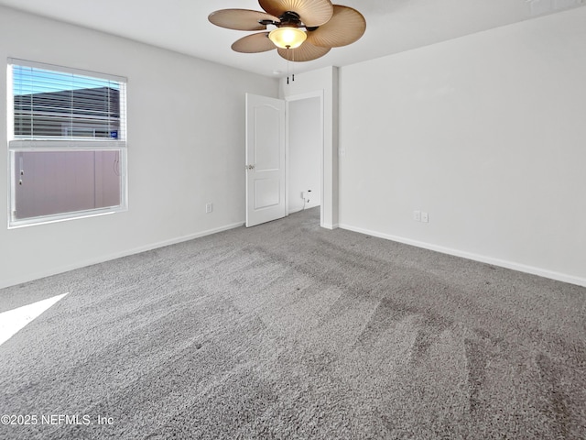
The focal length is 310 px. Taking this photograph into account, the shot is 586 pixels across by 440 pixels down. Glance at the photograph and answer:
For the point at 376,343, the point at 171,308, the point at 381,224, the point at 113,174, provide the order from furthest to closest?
the point at 381,224 → the point at 113,174 → the point at 171,308 → the point at 376,343

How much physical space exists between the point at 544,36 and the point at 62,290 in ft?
15.9

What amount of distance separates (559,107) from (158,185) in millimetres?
4218

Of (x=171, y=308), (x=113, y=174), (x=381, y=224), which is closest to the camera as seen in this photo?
(x=171, y=308)

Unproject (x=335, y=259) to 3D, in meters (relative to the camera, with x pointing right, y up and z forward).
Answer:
(0.48, -0.45, 3.50)

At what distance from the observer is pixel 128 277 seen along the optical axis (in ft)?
9.93

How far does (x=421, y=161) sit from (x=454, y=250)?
112 centimetres

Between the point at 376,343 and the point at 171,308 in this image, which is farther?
the point at 171,308

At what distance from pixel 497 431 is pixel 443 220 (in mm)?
2672

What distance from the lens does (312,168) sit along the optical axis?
6.45 metres

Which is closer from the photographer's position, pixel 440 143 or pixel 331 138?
pixel 440 143

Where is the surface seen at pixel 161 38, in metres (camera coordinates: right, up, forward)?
(-1.42, 1.96, 3.37)

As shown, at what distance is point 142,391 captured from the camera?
5.21 feet

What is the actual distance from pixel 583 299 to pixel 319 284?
2.17 metres

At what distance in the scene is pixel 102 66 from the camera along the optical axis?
3225mm

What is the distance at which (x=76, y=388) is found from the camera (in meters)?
1.61

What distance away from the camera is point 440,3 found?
8.39 ft

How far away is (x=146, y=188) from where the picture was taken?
373cm

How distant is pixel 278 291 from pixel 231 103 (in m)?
3.07

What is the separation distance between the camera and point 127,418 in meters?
1.43

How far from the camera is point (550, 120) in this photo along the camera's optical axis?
2.82m

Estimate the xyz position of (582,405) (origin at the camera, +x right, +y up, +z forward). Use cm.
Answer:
(139, -89, 149)
